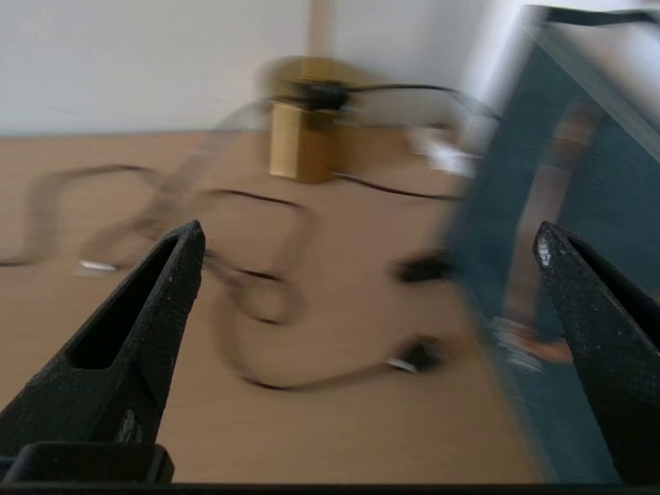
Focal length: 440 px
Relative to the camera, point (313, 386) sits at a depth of 0.382m.
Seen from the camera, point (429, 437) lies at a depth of 0.365m.
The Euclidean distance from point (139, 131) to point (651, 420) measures 0.603m.
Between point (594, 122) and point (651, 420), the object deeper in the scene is point (594, 122).
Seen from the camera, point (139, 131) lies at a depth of 0.567m.
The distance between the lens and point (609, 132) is 0.277m.
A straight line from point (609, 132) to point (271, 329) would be 0.306m long.
